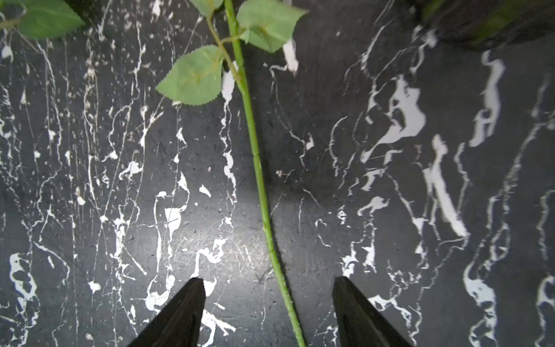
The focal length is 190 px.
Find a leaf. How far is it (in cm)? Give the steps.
Pixel: (191, 84)
Opposite edges: (178, 101), (219, 50)
Apparent span = √((219 − 178)² + (101 − 50)²) = 65 px
True span ≈ 4.5 cm
Depth = focal length × true span ÷ apparent span = 190 × 4.5 ÷ 65 = 13.2 cm
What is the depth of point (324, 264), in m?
0.15
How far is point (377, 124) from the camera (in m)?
0.14
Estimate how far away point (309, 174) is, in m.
0.14
